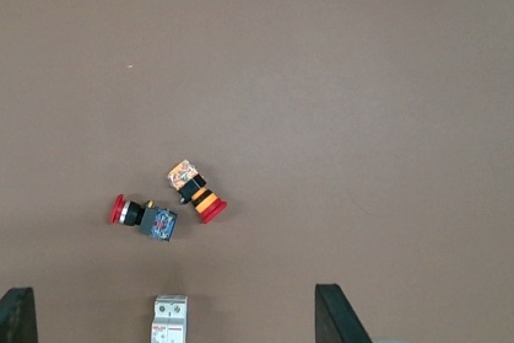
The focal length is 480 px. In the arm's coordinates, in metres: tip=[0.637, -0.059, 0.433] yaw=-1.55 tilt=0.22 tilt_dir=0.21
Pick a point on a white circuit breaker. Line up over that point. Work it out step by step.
White circuit breaker: at (168, 332)
Spot straight below the gripper: (209, 205)
Error right in the image ≈ -0.047 m
Error up in the image ≈ -0.136 m
Image right, in the arm's axes = (cos(yaw), sin(yaw)) = (cos(-1.55), sin(-1.55)) = (0.021, -1.000)
Image up, in the arm's axes = (-sin(yaw), cos(yaw)) = (1.000, 0.021)
Move = error right · image right + error up · image up = -0.047 · (0.021, -1.000) + (-0.136) · (1.000, 0.021) = (-0.137, 0.044) m
Target = tip + move = (0.637, -0.059) + (-0.137, 0.044) = (0.500, -0.015) m
Length of the move = √((-0.137)² + 0.044²) = 0.144 m
Lined up to begin with (within 0.02 m)? 0.144 ≥ 0.02, so no
